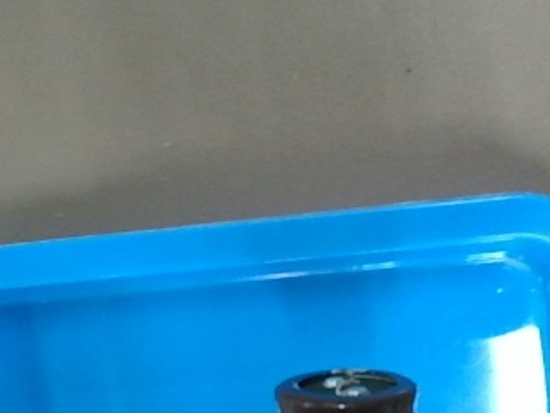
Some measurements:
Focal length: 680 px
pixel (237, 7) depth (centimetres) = 24
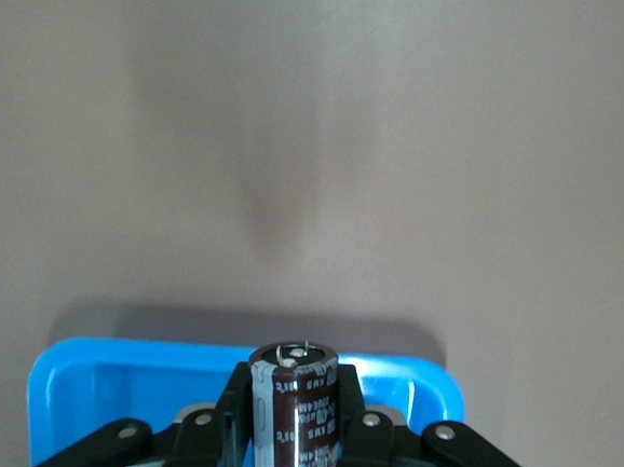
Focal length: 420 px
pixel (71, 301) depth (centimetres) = 27
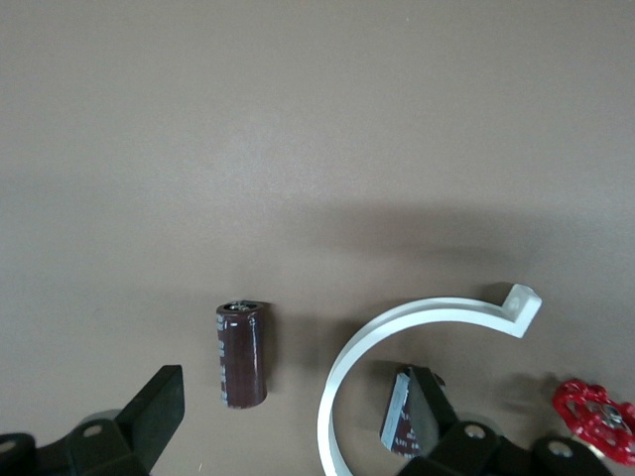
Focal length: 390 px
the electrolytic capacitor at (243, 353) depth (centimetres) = 24
